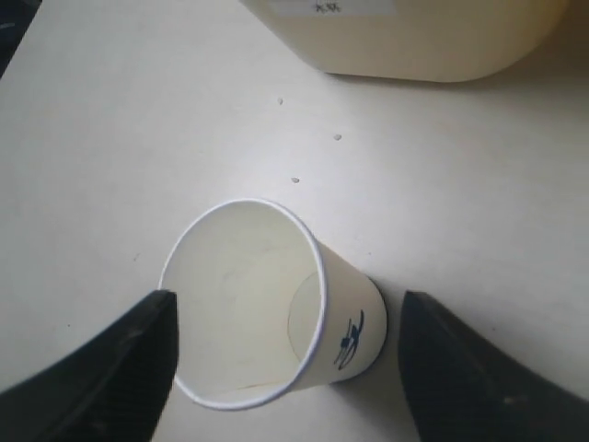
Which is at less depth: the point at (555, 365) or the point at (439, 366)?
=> The point at (439, 366).
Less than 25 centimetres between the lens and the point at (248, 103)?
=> No.
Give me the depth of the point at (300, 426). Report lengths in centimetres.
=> Around 22.0 centimetres.
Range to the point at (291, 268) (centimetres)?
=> Around 23.2 centimetres.
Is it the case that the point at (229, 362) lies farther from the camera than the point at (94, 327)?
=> No.
